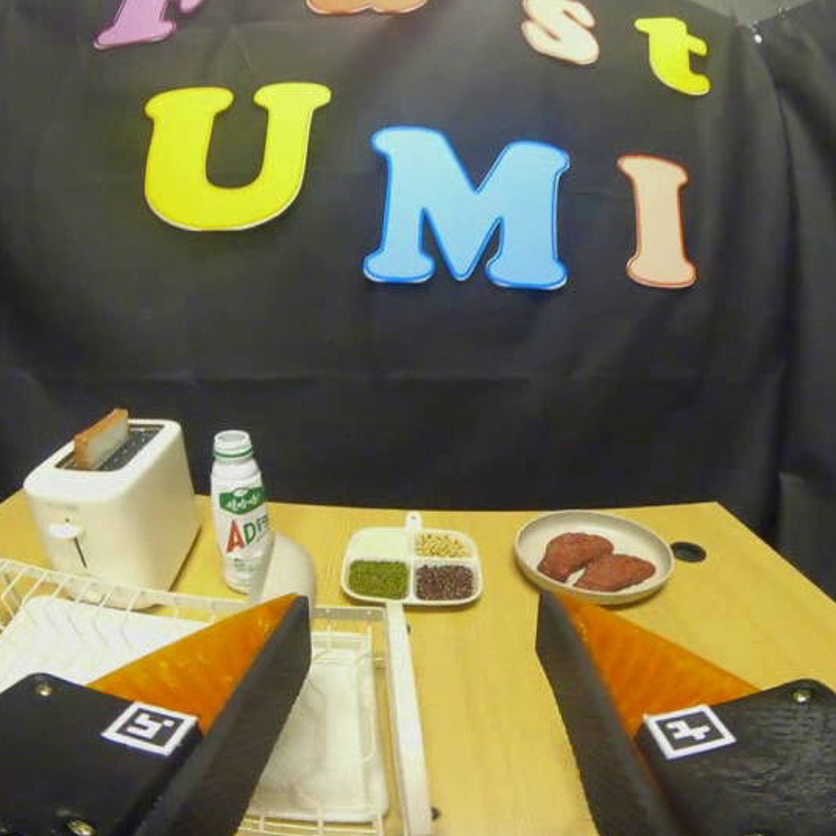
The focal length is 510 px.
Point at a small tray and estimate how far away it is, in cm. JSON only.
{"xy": [381, 543], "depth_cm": 58.1}
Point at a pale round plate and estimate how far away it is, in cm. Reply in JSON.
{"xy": [623, 532], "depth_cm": 61.6}
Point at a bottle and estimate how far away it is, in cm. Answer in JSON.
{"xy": [242, 524], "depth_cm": 43.7}
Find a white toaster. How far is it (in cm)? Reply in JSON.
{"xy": [117, 517], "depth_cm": 38.1}
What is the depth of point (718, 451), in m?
0.918
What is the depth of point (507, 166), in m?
0.736
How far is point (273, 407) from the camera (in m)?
0.783
